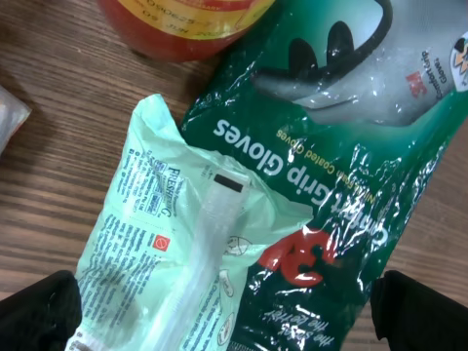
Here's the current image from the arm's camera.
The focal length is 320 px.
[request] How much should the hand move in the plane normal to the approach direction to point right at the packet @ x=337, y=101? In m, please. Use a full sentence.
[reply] The sideways and vertical offset from the gripper's axis to the packet @ x=337, y=101 is 0.051m right and 0.038m up.
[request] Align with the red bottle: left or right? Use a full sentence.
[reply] The lateral correction needed for the red bottle is to the left.
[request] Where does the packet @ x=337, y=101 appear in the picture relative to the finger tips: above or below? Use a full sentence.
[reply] In the picture, the packet @ x=337, y=101 is above the finger tips.
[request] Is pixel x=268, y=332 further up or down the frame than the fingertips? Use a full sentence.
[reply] Pixel x=268, y=332 is further down in the frame.
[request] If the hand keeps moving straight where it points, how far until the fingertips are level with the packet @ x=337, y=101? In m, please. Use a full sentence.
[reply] To be level with the packet @ x=337, y=101, the gripper must still advance 0.078m.
